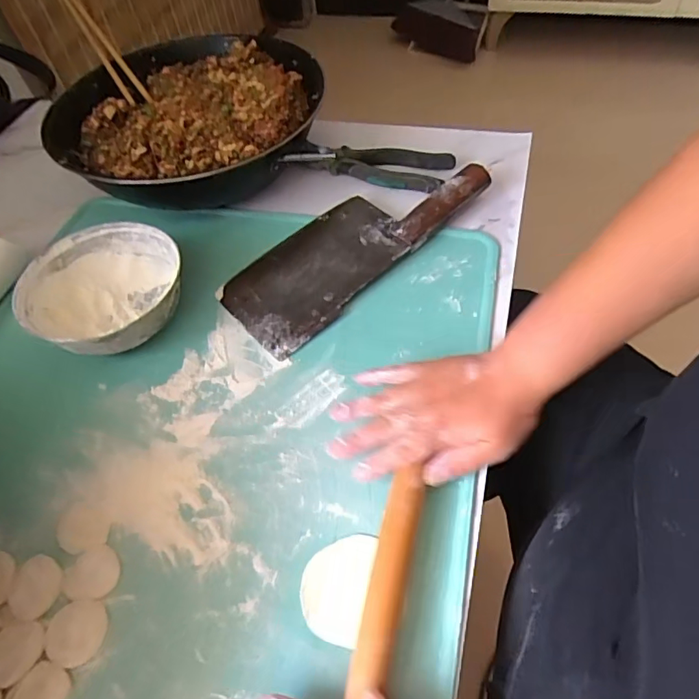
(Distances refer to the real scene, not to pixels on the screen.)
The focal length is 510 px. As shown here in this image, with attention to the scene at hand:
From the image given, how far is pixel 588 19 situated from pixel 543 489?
1854 mm

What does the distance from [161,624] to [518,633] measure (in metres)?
0.233

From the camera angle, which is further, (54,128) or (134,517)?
(54,128)

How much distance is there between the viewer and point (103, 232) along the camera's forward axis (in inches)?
20.09

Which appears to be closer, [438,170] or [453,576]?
[453,576]

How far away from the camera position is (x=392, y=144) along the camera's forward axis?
0.614 metres

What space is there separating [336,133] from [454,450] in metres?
0.451

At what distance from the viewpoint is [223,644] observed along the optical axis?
1.101ft

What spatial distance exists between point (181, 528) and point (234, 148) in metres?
0.381

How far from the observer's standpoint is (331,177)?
61.0cm

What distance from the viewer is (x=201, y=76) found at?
0.631 m

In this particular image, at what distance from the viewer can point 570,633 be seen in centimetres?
26.6

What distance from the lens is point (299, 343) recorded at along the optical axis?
1.531ft

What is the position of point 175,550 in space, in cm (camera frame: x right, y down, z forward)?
(-12.6, 14.6, 37.2)

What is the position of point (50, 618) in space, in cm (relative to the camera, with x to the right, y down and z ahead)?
(-20.4, 18.3, 35.0)

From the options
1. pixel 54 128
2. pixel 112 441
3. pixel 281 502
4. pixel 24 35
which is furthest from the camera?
pixel 24 35

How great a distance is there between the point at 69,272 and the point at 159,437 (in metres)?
0.202

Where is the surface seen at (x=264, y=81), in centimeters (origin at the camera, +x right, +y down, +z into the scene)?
(-9.6, -30.5, 58.3)

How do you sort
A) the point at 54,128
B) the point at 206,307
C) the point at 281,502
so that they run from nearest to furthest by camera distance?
1. the point at 281,502
2. the point at 206,307
3. the point at 54,128

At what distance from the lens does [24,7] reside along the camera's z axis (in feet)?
3.665

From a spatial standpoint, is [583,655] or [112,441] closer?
[583,655]

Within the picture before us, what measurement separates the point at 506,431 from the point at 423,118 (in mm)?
1999

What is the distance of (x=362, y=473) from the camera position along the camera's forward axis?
372 millimetres
